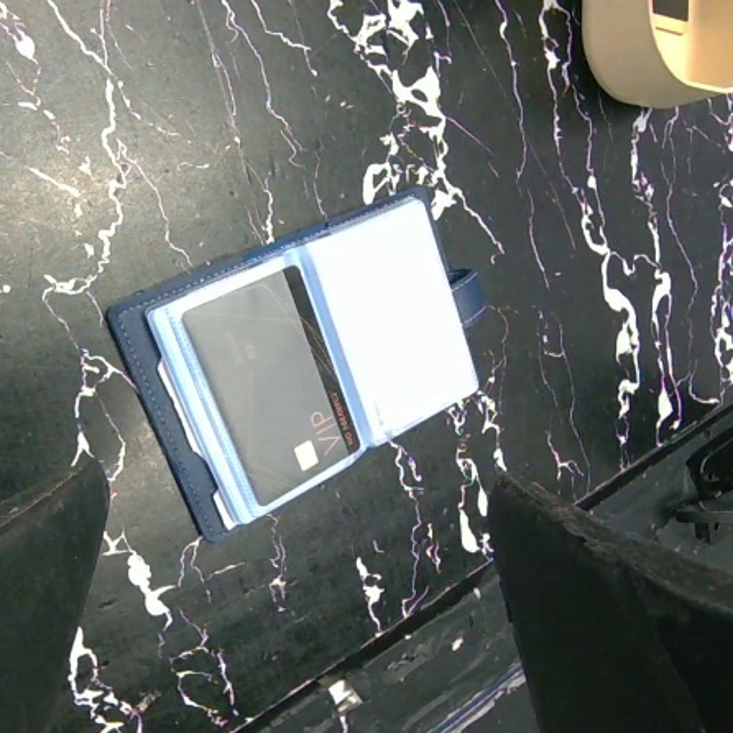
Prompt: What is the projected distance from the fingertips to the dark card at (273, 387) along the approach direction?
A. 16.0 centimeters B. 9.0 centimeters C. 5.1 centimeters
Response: B

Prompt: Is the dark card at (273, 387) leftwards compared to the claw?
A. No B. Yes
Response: B

